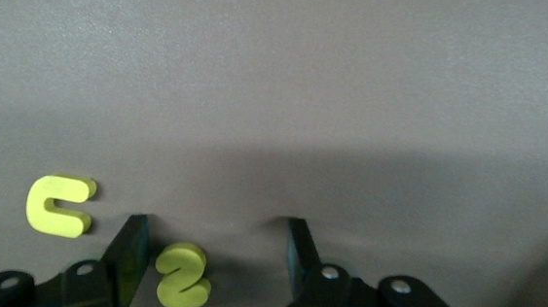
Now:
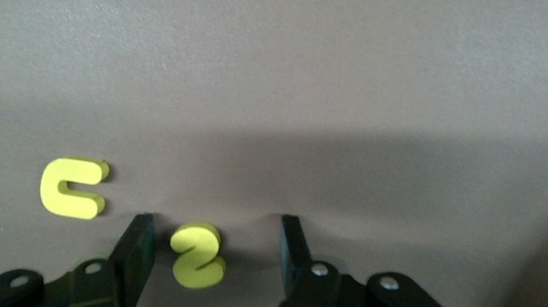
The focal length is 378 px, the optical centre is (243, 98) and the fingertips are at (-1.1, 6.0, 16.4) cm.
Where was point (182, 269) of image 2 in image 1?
[166, 291]
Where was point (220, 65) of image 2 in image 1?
[210, 86]
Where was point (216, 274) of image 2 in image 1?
[200, 297]
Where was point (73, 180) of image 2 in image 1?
[60, 197]
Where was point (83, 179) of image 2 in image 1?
[70, 197]
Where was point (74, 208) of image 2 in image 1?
[59, 226]
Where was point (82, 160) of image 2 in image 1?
[69, 178]
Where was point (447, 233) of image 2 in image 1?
[445, 247]
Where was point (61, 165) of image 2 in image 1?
[49, 182]
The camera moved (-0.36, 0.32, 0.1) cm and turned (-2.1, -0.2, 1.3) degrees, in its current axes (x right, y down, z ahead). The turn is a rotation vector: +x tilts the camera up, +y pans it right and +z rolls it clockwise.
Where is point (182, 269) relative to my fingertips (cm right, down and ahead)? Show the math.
Match in image 1: (166, 291)
Lens distortion: small
With the camera's turn undone = (166, 291) rotated by (2.1, 0.2, -1.3) degrees = (173, 275)
Disparity in x = 173 - 182 = -9 px, too small to triangulate
Depth ≈ 15.0 cm
Right of the camera = (x - centre x) · depth / focal length = (182 - 243) · 15.0 / 378 = -2.4 cm
Down from the camera = (y - centre y) · depth / focal length = (269 - 98) · 15.0 / 378 = 6.8 cm
Offset = (right, down, depth) - fingertips = (-2.4, 6.8, 15.0) - (-1.1, 6.0, 16.4) = (-1.3, 0.8, -1.4) cm
Between the fingers? yes
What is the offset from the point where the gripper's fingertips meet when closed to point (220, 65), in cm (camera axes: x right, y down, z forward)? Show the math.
Match in image 1: (210, 86)
Lens distortion: small
With the camera's turn undone = (210, 86) rotated by (2.1, 0.2, -1.3) degrees = (211, 73)
Disparity in x = 211 - 220 = -9 px, too small to triangulate
Depth ≈ 15.5 cm
Right of the camera = (x - centre x) · depth / focal length = (220 - 243) · 15.5 / 378 = -0.9 cm
Down from the camera = (y - centre y) · depth / focal length = (65 - 98) · 15.5 / 378 = -1.4 cm
Offset = (right, down, depth) - fingertips = (-0.9, -1.4, 15.5) - (-1.1, 6.0, 16.4) = (0.2, -7.4, -0.9) cm
Between the fingers? no
